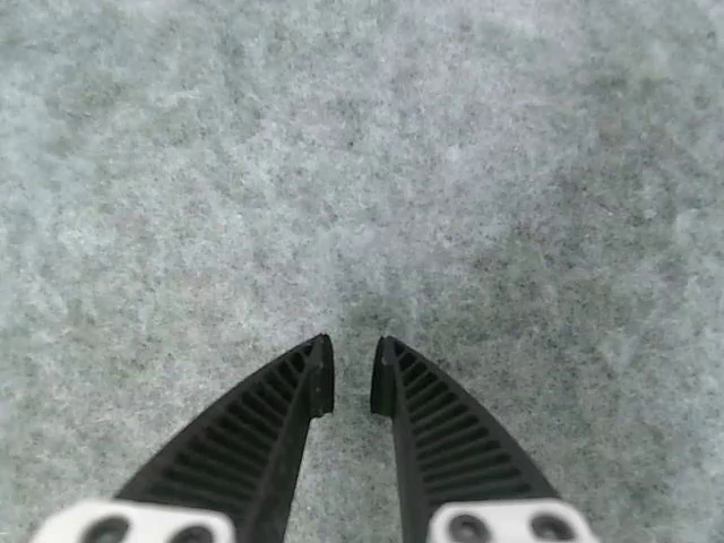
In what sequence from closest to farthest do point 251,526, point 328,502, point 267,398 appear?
1. point 251,526
2. point 267,398
3. point 328,502

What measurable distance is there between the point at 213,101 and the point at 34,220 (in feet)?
0.196

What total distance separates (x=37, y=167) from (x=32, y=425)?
0.071m

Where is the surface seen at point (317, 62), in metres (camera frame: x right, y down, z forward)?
(-0.016, -0.060, 0.147)

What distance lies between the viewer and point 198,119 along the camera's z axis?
0.475 ft

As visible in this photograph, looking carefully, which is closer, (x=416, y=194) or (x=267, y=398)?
(x=267, y=398)

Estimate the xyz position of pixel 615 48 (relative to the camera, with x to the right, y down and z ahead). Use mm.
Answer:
(70, -64, 147)

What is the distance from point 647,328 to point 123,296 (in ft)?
0.471

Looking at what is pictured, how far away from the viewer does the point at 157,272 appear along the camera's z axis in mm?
141

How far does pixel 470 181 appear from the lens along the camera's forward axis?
0.471 ft

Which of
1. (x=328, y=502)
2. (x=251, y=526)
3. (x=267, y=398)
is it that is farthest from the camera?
(x=328, y=502)

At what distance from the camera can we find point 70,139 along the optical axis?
0.144 meters

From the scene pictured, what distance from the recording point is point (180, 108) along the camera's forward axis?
0.476 feet

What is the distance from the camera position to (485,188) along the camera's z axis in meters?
0.143

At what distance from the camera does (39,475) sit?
136 mm

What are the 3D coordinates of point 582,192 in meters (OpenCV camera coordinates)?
(0.059, -0.022, 0.144)

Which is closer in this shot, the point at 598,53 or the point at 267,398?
the point at 267,398

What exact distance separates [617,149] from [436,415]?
0.313 ft

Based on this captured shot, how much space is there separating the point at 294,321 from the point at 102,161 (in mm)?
71

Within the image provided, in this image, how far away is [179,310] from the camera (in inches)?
5.51

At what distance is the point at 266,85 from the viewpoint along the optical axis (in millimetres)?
146

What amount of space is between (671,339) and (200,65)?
15.2 cm
